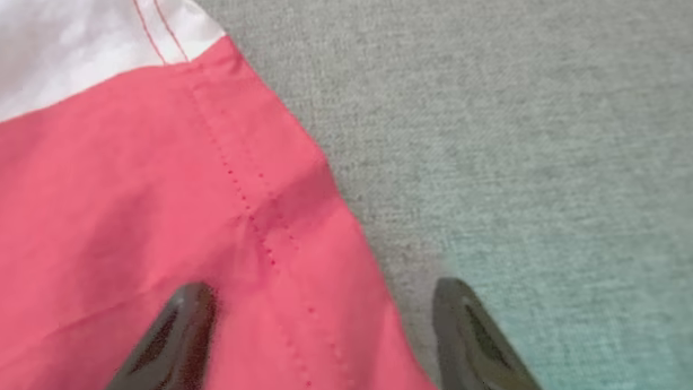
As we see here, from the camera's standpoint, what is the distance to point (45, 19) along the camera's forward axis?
0.153 meters

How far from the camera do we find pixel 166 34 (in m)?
0.159

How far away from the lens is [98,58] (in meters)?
0.147

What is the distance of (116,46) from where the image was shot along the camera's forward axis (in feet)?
0.505

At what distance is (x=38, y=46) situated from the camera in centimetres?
14.7
